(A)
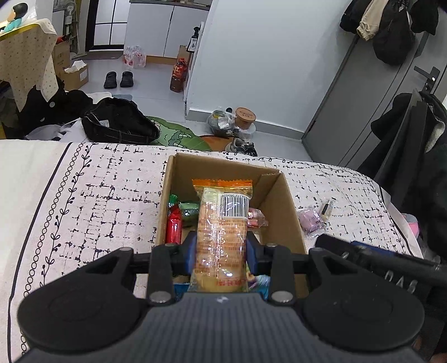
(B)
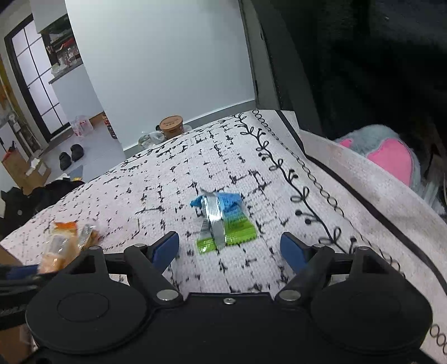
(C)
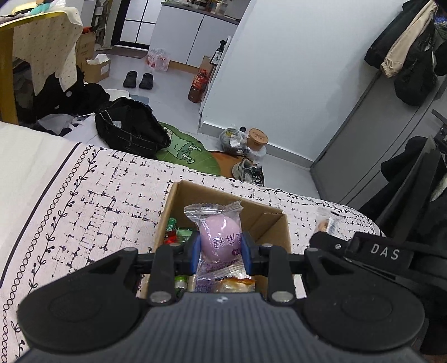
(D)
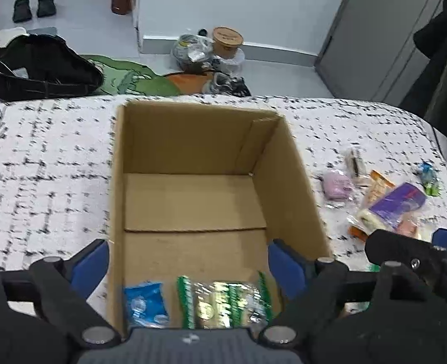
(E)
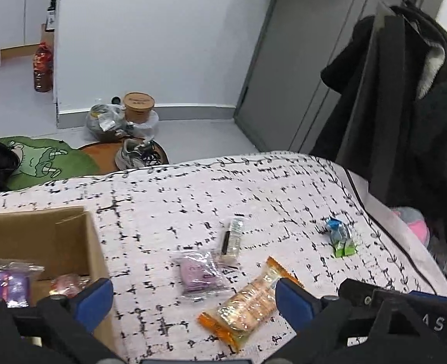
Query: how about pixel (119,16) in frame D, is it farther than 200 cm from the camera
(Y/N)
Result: N
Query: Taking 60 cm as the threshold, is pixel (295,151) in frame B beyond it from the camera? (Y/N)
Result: N
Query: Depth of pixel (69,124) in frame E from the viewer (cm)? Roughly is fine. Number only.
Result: 118
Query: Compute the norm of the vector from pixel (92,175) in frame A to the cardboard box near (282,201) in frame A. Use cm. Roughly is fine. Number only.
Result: 31
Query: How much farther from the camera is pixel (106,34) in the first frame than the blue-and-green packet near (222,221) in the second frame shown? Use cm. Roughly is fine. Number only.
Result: 175
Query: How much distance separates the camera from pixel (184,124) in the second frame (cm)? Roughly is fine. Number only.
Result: 125
